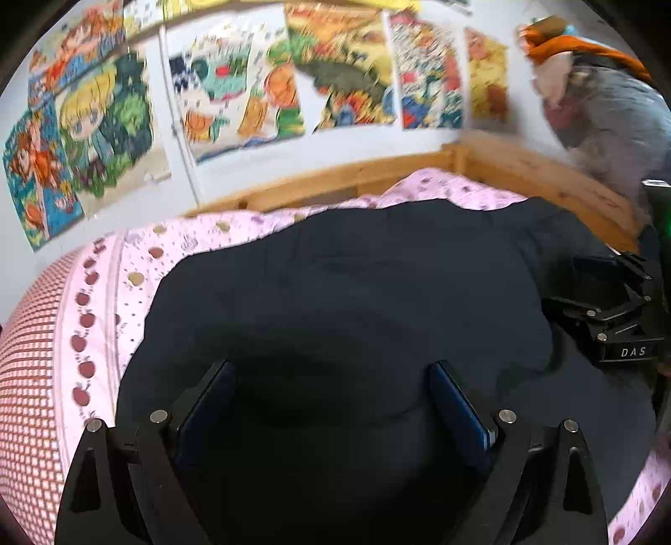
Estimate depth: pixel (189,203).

50.6 centimetres

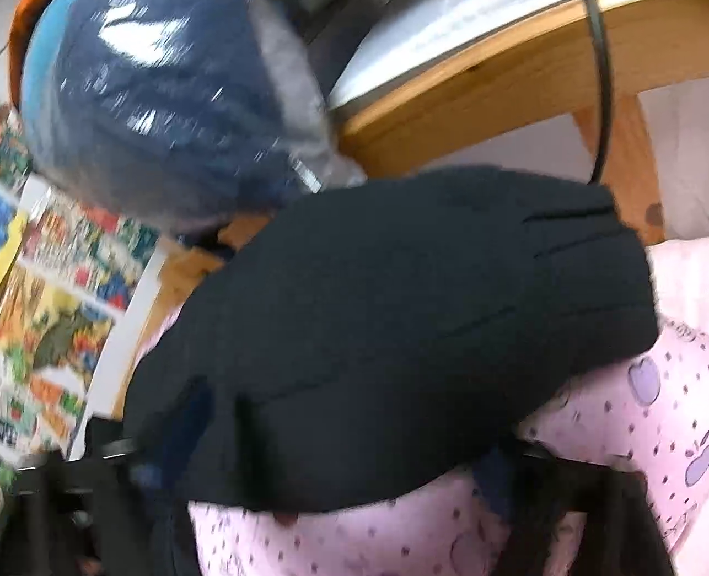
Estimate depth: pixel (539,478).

6.3 centimetres

